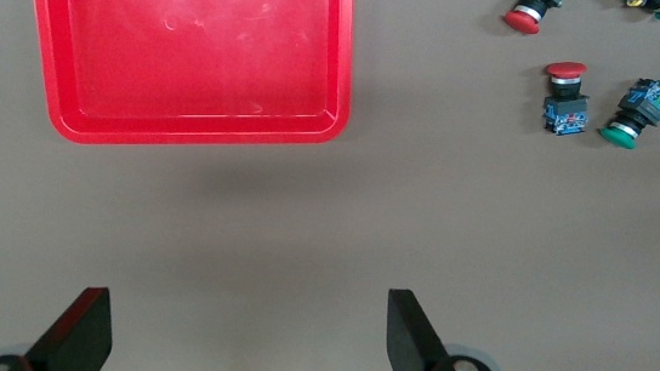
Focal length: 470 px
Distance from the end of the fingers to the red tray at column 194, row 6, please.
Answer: 40.8 centimetres
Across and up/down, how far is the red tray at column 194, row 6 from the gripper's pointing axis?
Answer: left by 8.4 centimetres, up by 15.7 centimetres
